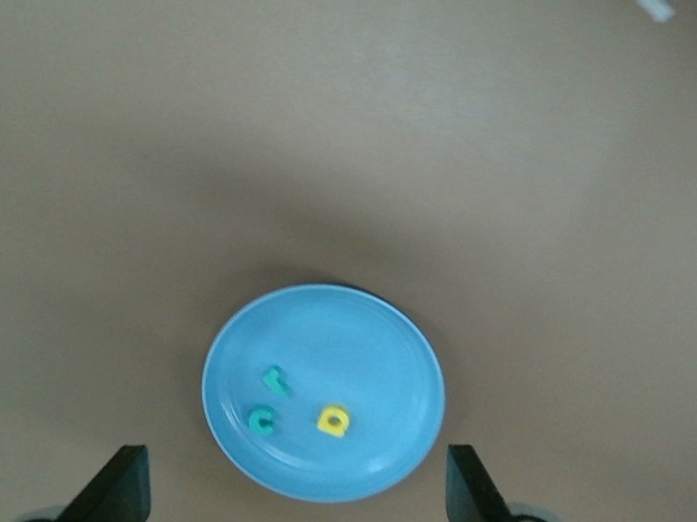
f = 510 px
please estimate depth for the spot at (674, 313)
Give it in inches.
16.3

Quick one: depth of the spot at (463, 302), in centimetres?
41.4

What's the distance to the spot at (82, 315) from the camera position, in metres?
0.423

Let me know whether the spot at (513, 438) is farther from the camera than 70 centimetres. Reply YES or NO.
NO

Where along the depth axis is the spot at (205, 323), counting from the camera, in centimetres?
42.3

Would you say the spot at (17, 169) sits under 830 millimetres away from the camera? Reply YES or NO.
YES

